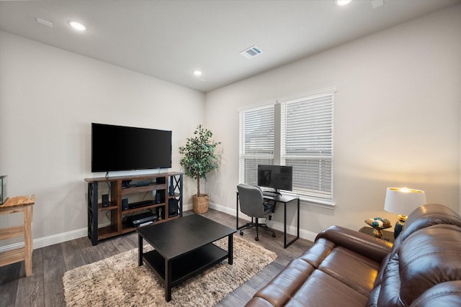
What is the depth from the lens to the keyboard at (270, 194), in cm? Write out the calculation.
Edges: (262, 194), (281, 194)
Real span across the view ≈ 31.7 cm
Span in the image = 281 - 262 = 19 px
Focal length ≈ 190 px
Depth = focal length · real span / span in the image = 190 · 31.7 / 19 = 317.0 cm
